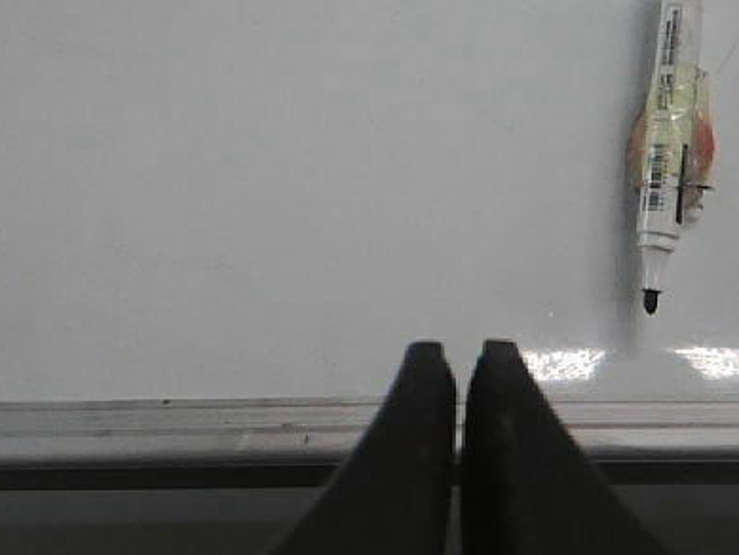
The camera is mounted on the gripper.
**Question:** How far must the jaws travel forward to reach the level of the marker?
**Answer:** Around 210 mm to go.

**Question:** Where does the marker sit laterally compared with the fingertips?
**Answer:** About 76 mm right.

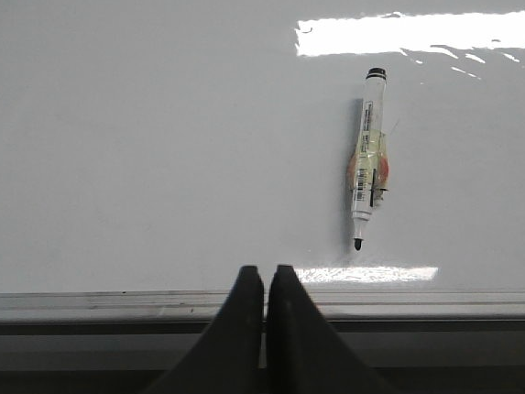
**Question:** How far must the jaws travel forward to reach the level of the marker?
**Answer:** Around 214 mm to go.

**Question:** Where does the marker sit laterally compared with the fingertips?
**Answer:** About 77 mm right.

